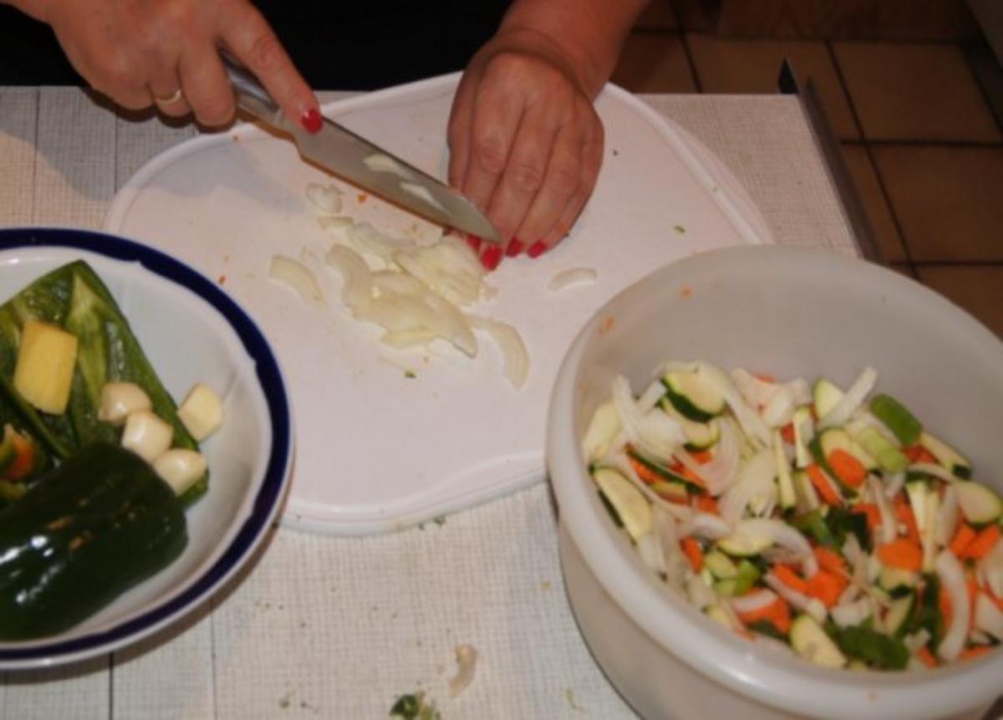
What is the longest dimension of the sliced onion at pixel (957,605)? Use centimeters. ~6.0 cm
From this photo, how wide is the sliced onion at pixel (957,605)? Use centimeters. ~1.0 cm
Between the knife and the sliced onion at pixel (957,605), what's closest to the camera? the sliced onion
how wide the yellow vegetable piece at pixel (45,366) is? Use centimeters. ~3.4 cm
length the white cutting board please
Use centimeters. ~43.1 cm
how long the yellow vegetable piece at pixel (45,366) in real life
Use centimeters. ~5.1 cm
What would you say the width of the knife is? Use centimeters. ~2.9 cm
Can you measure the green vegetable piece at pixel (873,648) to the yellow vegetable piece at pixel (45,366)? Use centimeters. ~48.0 cm
